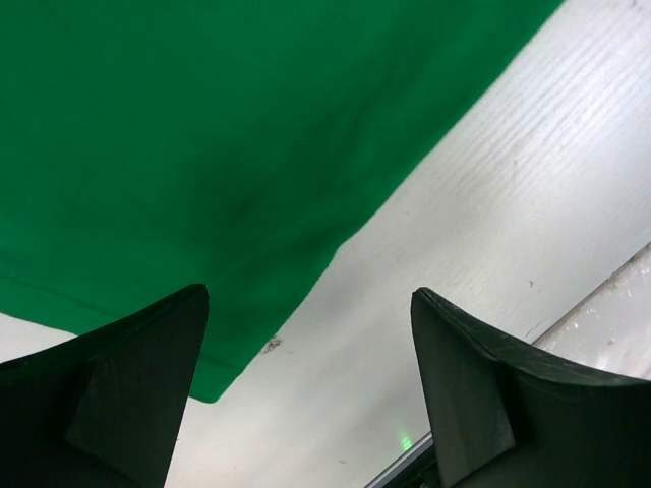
From where the picture was taken, the table at pixel [529, 203] is about 0.191 m away.
Of the spot at pixel [290, 246] and the spot at pixel [194, 85], the one farther from the camera is the spot at pixel [290, 246].
The spot at pixel [280, 409] is at a depth of 0.224 m.
